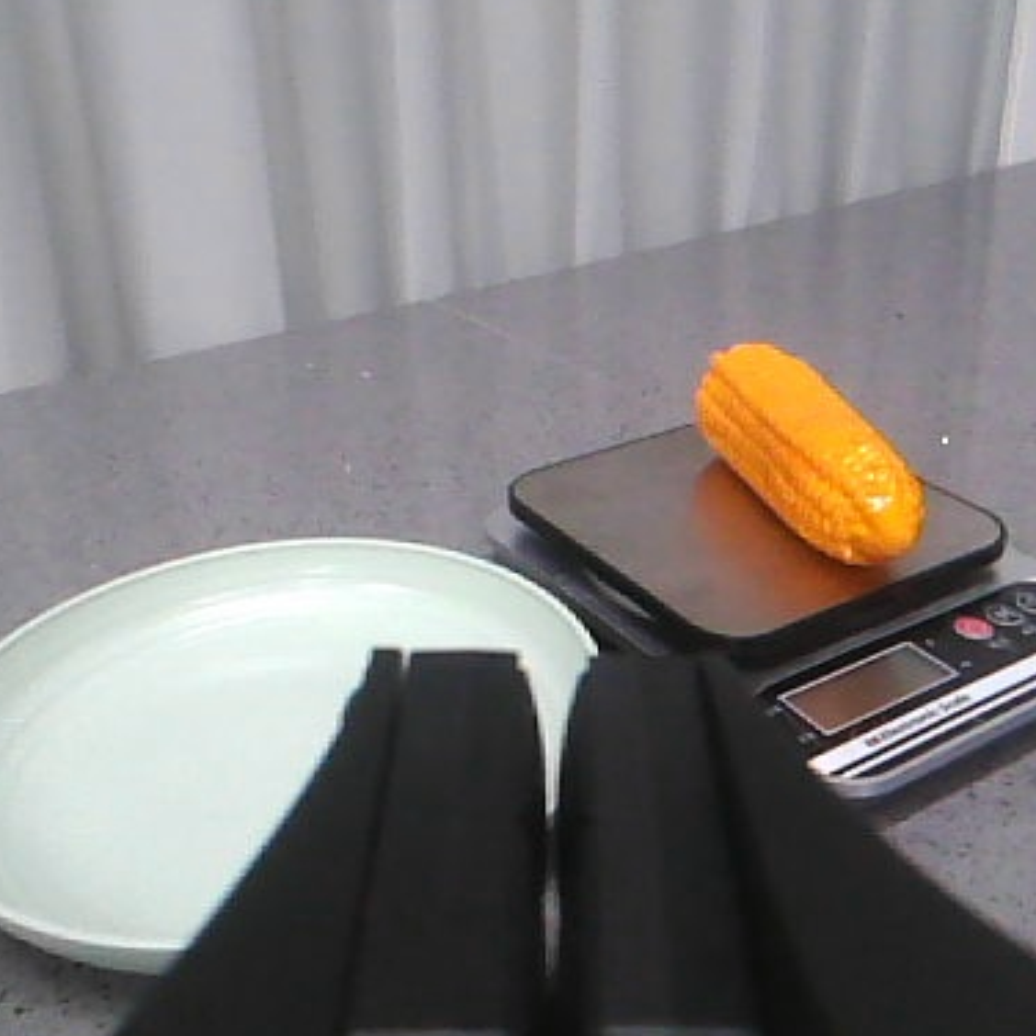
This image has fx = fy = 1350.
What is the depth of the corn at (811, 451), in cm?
47.8
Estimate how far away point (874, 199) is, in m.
1.067
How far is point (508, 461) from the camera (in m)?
0.629
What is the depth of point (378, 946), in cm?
7.8
